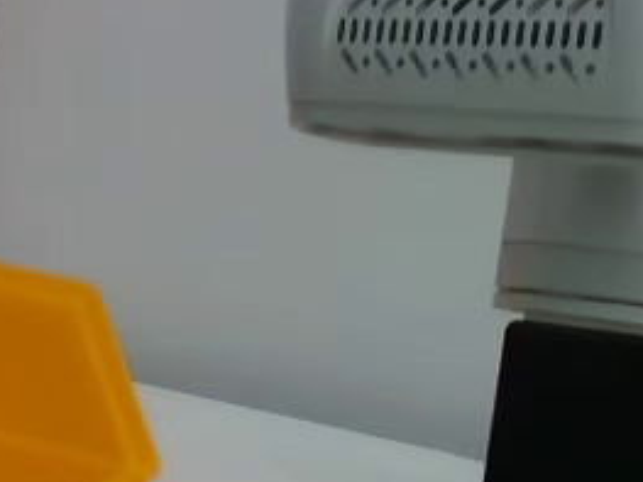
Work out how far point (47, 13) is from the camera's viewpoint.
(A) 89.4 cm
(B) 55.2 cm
A
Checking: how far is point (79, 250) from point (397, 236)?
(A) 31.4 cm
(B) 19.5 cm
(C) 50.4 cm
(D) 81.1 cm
B
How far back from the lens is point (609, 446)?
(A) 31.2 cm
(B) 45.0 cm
A
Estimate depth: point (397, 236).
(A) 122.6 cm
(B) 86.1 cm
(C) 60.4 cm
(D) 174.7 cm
B
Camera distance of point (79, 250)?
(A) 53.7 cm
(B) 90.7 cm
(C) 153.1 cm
B
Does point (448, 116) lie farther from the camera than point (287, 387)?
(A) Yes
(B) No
B
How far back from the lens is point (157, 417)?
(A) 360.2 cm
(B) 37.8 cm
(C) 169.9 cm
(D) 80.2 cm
D
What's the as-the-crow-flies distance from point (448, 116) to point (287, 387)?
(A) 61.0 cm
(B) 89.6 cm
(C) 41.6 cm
A
